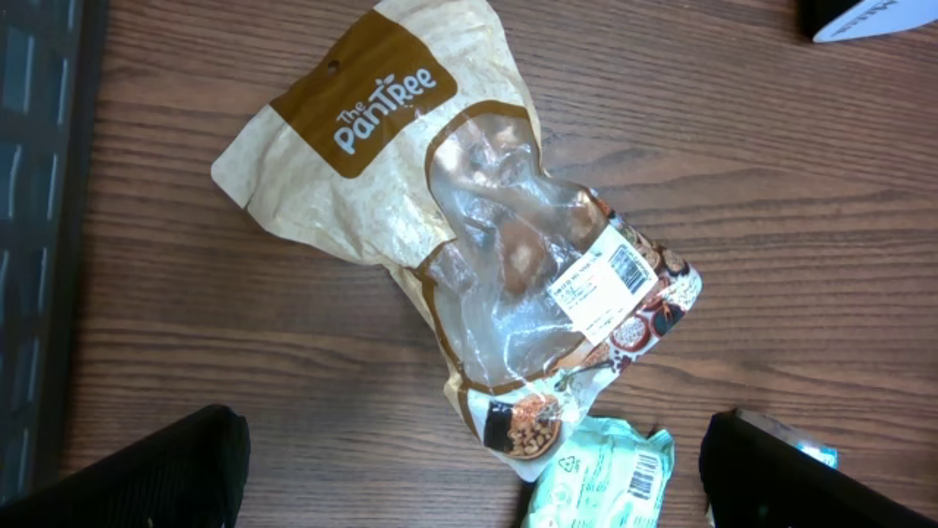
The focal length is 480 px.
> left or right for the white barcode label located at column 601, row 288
right
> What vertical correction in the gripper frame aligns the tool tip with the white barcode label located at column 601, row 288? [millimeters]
40 down
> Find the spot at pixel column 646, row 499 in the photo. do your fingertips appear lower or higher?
higher
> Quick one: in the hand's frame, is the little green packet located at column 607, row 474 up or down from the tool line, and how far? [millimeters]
144 down
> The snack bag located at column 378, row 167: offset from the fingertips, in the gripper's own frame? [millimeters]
38 left, 21 up, 126 forward
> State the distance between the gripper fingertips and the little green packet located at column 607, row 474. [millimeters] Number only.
196
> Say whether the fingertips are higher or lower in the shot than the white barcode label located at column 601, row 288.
lower
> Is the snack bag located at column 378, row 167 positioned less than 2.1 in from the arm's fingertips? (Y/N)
N
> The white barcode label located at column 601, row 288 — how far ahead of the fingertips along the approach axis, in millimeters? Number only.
133
